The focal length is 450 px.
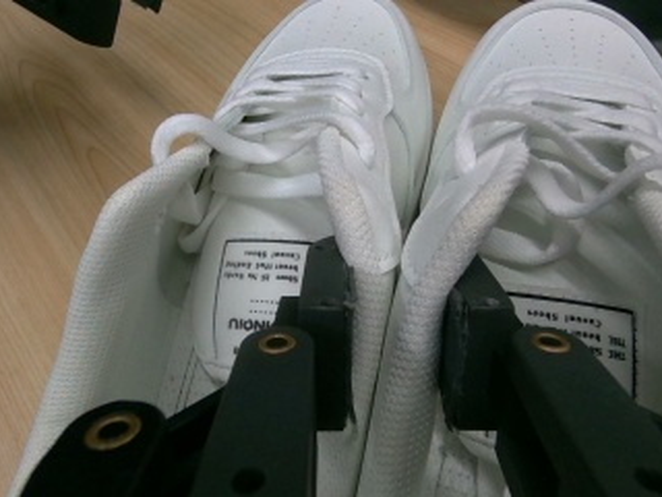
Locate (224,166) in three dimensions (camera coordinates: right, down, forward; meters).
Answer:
(-0.033, -0.025, 0.140)

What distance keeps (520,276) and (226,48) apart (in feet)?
0.817

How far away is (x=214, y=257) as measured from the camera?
0.136 meters

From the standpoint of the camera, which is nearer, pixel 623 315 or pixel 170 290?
pixel 623 315

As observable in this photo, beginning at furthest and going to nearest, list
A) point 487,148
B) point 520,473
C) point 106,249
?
point 487,148
point 106,249
point 520,473

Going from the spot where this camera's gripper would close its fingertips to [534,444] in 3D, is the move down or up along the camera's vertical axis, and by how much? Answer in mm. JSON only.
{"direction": "down", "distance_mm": 22}

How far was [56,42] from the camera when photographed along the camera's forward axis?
0.330m

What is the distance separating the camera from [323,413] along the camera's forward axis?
79 millimetres

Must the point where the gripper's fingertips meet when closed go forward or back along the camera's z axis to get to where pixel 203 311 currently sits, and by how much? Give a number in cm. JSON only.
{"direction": "forward", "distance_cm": 2.0}

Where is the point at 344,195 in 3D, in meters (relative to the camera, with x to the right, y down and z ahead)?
(0.003, -0.012, 0.100)

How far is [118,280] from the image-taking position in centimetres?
9.8

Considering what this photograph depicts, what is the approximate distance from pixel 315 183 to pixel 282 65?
0.188 ft

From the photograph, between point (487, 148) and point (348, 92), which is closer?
point (487, 148)

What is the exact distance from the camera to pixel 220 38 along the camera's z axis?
29.9cm

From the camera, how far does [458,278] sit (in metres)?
0.086

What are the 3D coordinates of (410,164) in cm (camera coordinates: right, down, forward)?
(2.8, -3.0, 15.8)

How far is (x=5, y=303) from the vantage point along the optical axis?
0.763 ft

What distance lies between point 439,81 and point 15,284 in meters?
0.249

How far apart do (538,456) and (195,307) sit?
0.102 m

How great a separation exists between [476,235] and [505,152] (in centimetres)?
2.9

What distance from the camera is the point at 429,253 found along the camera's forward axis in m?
0.091

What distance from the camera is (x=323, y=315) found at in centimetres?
7.7

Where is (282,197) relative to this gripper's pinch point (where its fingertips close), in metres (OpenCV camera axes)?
(-0.028, -0.021, 0.023)

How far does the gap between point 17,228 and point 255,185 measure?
190 mm

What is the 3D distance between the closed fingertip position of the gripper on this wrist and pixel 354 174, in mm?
26

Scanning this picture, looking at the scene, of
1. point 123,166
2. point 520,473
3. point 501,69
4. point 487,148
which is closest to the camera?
point 520,473

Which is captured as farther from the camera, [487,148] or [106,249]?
[487,148]
